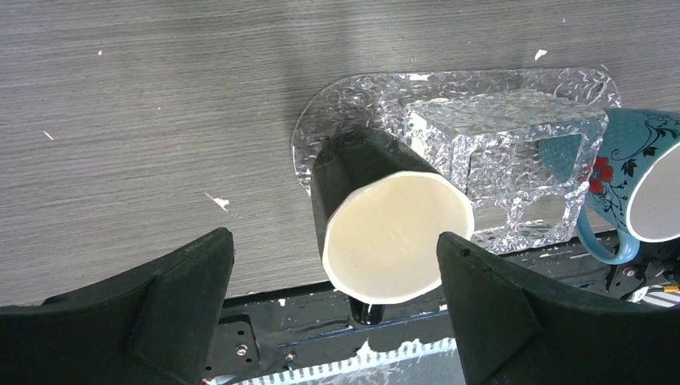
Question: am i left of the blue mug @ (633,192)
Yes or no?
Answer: yes

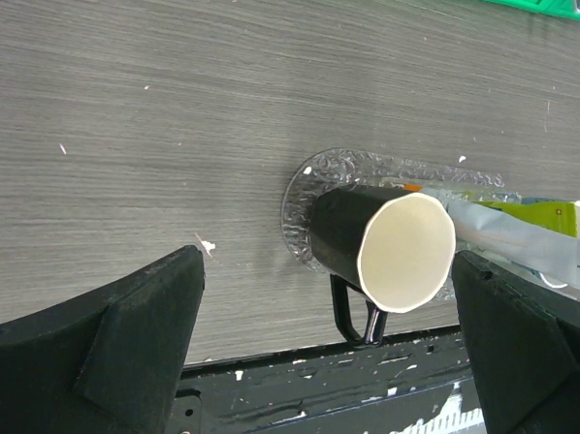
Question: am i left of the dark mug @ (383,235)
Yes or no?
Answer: yes

